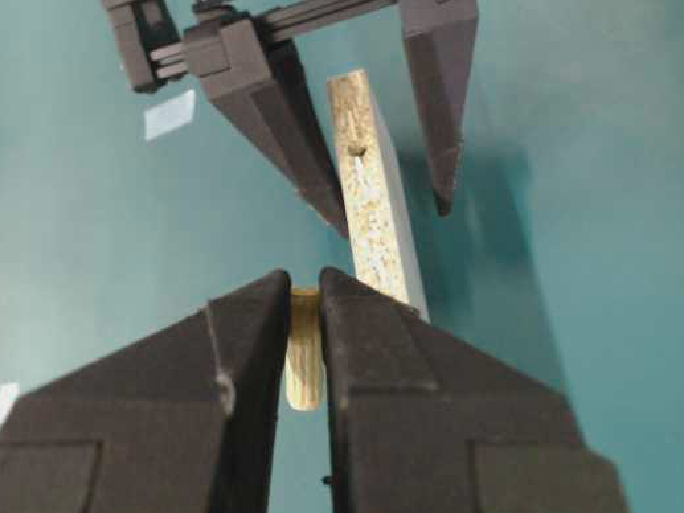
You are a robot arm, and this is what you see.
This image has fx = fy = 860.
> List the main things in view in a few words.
two dark grippers, a wooden peg, a wooden block with a hole
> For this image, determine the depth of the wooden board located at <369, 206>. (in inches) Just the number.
11.5
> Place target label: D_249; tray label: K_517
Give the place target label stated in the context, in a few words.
D_249
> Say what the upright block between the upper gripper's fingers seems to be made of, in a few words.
wood or particle board
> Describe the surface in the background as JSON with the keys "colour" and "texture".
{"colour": "teal", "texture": "smooth"}
